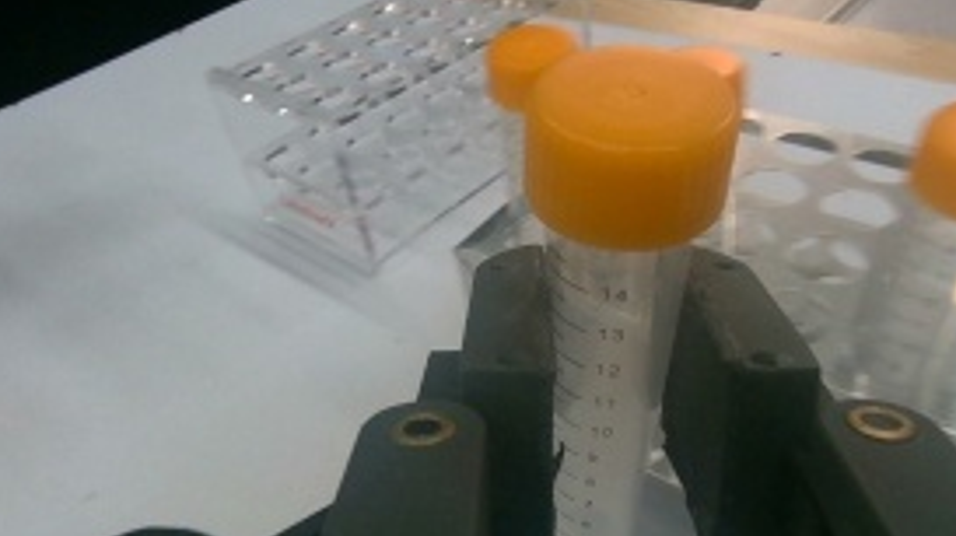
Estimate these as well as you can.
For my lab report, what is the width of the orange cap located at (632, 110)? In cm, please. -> 1.8 centimetres.
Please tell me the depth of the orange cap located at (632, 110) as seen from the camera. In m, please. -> 0.063 metres.
